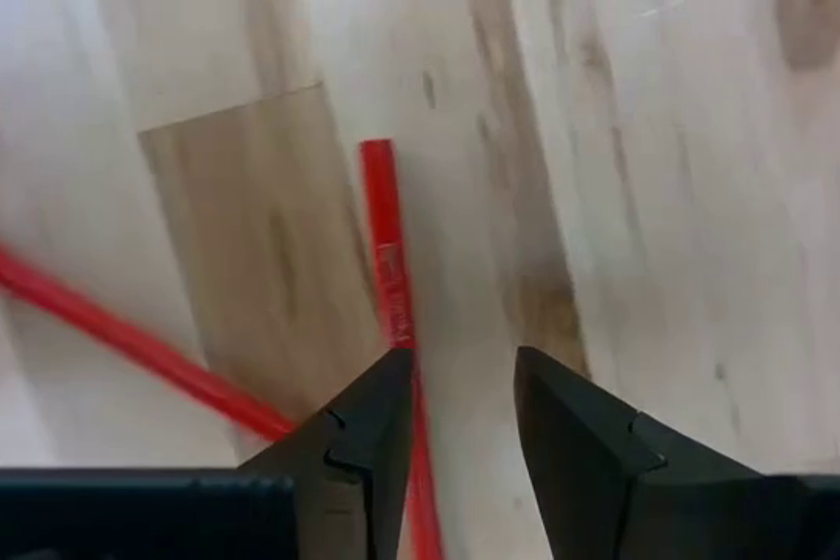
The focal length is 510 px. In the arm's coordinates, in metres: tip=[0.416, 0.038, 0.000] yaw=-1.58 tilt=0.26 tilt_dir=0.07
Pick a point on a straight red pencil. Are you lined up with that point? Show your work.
Straight red pencil: at (399, 318)
Spot straight below the gripper: (470, 361)
Error right in the picture: about -0.017 m
Error up in the picture: about 0.011 m
Picture right, in the arm's axes = (cos(yaw), sin(yaw)) = (cos(-1.58), sin(-1.58)) = (-0.009, -1.000)
Picture up, in the arm's axes = (-sin(yaw), cos(yaw)) = (1.000, -0.009)
Move = error right * picture right + error up * picture up = -0.017 * (-0.009, -1.000) + 0.011 * (1.000, -0.009) = (0.011, 0.017) m
New position = tip + move = (0.416, 0.038) + (0.011, 0.017) = (0.427, 0.055) m
Distance to move = sqrt(0.011^2 + 0.017^2) = 0.02025 m
Lined up (within 0.02 m)? 0.02025 >= 0.02, so no
